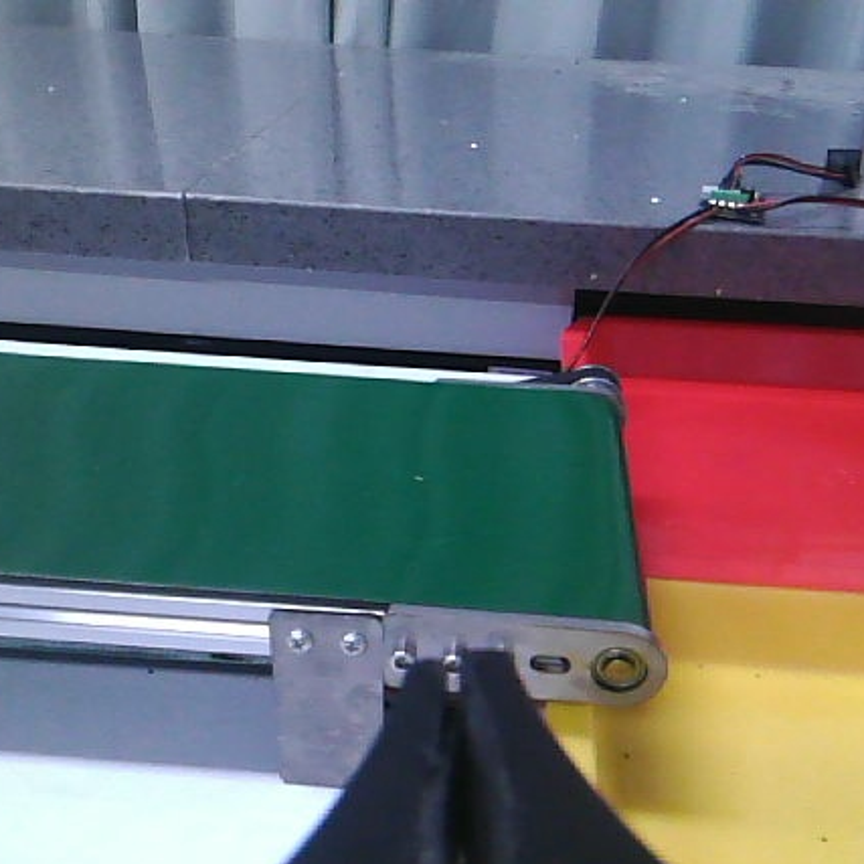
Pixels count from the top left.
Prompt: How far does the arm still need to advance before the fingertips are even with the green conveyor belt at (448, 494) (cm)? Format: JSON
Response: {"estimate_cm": 22.0}

